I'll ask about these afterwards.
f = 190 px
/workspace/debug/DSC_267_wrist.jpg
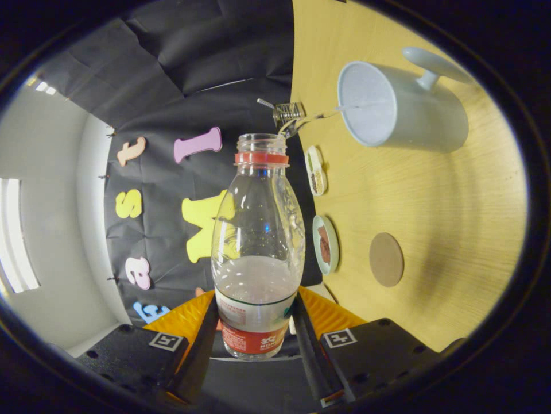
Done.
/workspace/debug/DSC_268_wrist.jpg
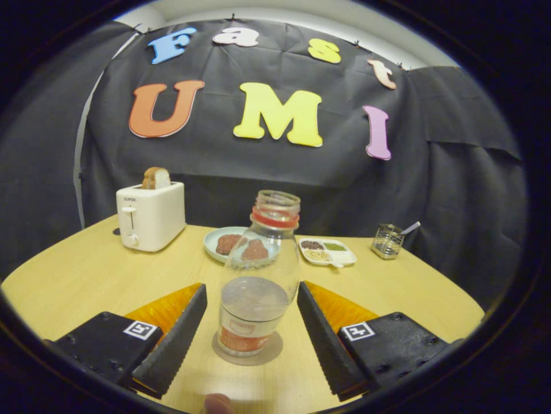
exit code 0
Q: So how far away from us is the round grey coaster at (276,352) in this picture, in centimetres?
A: 16.1 centimeters
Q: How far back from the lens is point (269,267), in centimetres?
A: 11.3 centimeters
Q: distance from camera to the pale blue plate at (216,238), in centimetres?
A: 42.9 centimeters
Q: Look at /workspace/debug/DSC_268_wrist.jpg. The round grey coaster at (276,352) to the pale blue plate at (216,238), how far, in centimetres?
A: 32.7 centimeters
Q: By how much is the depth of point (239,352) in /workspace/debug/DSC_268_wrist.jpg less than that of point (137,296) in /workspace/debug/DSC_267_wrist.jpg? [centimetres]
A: 74.0 centimeters
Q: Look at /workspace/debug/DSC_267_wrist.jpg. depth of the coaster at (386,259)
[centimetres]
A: 23.0 centimeters
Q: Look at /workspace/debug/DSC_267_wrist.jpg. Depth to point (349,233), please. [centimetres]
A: 38.0 centimeters
